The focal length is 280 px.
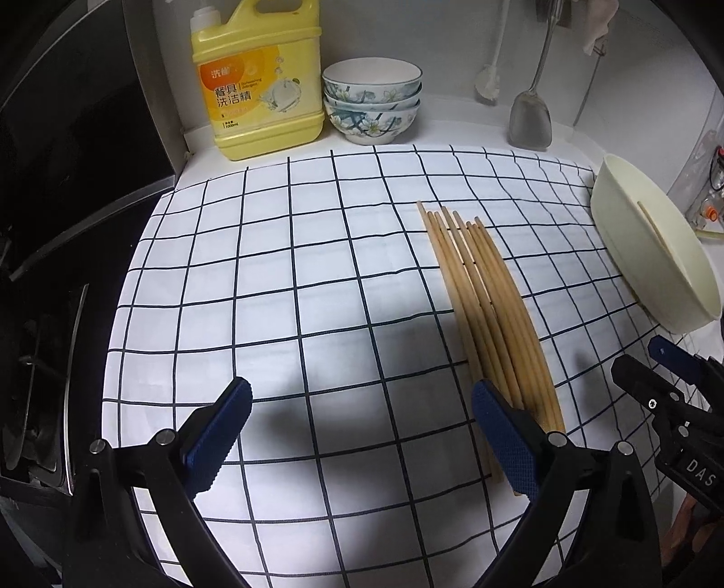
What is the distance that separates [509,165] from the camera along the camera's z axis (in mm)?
284

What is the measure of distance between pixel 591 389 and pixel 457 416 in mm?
126

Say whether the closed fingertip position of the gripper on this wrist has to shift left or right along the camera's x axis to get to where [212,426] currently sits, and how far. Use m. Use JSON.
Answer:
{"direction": "left", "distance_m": 0.048}

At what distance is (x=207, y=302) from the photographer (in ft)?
0.616

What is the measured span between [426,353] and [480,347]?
0.129ft

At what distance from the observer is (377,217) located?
0.770 ft

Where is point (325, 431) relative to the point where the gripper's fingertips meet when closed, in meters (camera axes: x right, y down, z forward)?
(-0.021, 0.040, 0.018)

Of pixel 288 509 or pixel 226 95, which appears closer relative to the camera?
pixel 288 509

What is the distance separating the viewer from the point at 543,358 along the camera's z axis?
0.556 feet

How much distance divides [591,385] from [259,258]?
29.0 centimetres

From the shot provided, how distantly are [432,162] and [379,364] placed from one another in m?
0.229

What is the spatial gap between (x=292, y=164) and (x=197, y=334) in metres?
0.192

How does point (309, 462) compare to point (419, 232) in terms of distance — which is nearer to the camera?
point (309, 462)

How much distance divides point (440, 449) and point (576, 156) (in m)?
0.594

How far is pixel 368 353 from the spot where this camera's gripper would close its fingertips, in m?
0.044

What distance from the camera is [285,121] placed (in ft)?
0.858

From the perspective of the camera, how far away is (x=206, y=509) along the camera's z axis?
0.377 ft

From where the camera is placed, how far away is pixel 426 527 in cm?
11.7

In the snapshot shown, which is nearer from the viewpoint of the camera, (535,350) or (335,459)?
(335,459)

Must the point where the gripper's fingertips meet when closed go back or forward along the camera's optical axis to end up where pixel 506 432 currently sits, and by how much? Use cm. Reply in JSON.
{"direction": "back", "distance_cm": 5.4}

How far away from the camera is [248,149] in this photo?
0.916ft

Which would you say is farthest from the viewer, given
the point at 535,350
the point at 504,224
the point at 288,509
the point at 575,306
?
the point at 504,224

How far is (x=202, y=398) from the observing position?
15.1 cm

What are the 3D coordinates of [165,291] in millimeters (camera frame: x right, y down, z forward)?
(-159, -8, 186)

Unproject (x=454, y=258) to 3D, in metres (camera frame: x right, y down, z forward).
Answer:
(0.074, -0.035, 0.212)

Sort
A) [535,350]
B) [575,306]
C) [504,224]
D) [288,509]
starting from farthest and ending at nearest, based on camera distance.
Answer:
[504,224] > [575,306] > [535,350] > [288,509]

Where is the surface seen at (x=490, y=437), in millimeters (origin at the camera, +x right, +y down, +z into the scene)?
(48, 50, 87)
